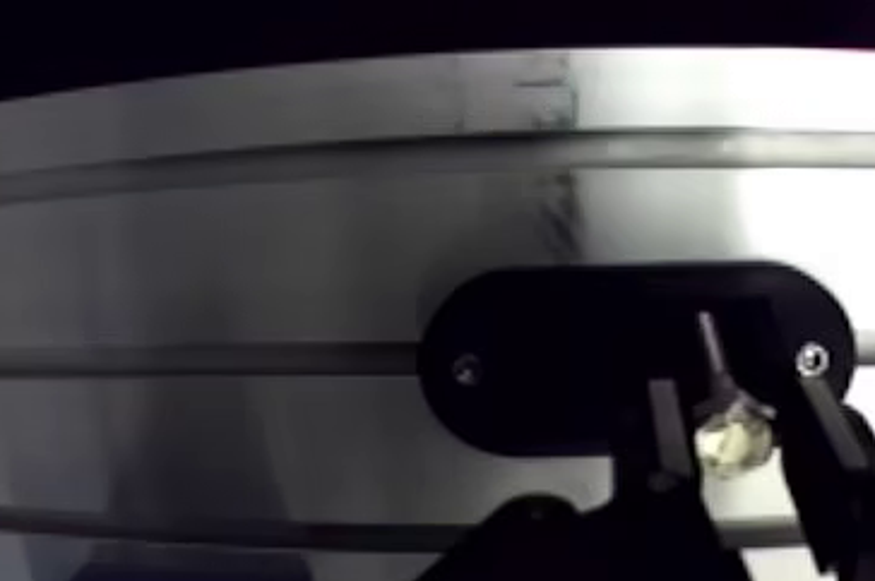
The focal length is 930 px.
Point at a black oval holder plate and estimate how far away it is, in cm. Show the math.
Pixel: (549, 339)
Edge pixels: (419, 365), (854, 353)
Size in the image = sqrt((854 - 419)^2 + (365 - 353)^2) = 435 px
Actual size ≈ 10.4 cm
Depth = focal length * actual size / size in the image = 930 * 10.4 / 435 = 22.2 cm
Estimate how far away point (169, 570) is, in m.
0.243
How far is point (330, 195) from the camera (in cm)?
21.8
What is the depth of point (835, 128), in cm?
21.2
